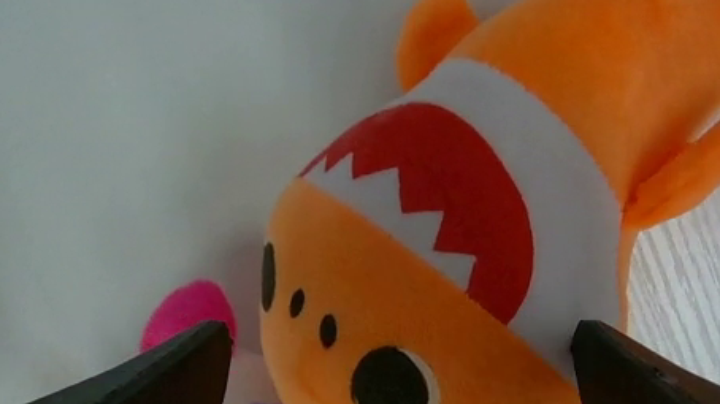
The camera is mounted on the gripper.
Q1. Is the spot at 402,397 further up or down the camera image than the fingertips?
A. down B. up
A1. A

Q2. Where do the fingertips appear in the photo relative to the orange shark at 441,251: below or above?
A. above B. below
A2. B

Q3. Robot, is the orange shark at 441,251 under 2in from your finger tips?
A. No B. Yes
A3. B

